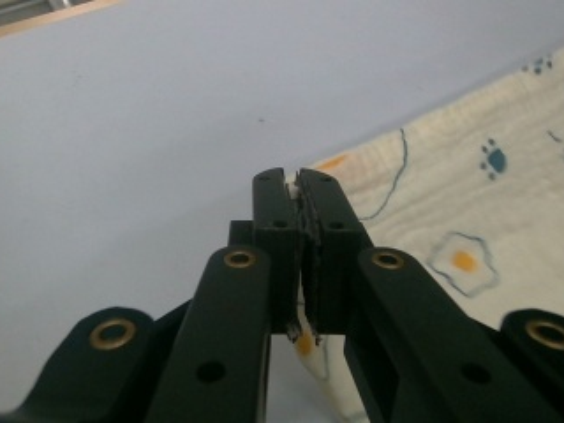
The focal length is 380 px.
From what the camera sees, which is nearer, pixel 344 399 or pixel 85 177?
pixel 344 399

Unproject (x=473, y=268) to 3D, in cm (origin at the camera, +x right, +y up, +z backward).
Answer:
(7.6, -2.3, -15.5)

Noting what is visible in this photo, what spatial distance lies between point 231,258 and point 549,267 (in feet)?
0.48

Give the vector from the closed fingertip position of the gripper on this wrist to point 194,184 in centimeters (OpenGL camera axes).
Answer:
(-4.0, 0.8, -6.3)

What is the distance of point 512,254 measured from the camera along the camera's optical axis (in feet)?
0.54

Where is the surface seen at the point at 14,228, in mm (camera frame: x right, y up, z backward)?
(-110, -7, -152)

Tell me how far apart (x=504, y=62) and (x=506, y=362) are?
23.3cm

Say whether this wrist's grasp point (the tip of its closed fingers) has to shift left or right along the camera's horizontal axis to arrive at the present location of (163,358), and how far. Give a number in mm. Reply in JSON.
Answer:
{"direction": "left", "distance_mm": 20}

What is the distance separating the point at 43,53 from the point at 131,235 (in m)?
0.13

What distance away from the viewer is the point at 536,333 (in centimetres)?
6.3

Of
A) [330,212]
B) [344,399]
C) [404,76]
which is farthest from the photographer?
[404,76]

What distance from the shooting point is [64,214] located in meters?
0.16

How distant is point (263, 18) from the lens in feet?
0.78

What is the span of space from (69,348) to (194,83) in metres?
0.17

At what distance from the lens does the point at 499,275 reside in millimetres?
155

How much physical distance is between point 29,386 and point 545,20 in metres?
0.34

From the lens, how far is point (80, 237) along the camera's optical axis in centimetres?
15.3

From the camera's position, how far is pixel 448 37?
0.24 m

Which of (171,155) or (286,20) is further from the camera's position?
(286,20)

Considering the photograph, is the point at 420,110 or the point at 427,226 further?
the point at 420,110

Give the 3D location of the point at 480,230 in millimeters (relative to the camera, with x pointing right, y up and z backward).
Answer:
(85, -8, -167)

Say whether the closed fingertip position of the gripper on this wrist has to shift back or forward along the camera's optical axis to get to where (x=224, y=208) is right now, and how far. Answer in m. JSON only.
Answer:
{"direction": "forward", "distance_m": 0.058}

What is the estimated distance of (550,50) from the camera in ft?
0.79

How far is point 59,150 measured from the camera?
0.569 feet

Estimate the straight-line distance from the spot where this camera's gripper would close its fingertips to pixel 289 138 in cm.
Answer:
8.7

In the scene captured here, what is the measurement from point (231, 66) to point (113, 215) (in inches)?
4.24

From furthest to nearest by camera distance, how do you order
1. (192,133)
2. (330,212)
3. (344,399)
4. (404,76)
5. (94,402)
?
(404,76), (192,133), (344,399), (330,212), (94,402)
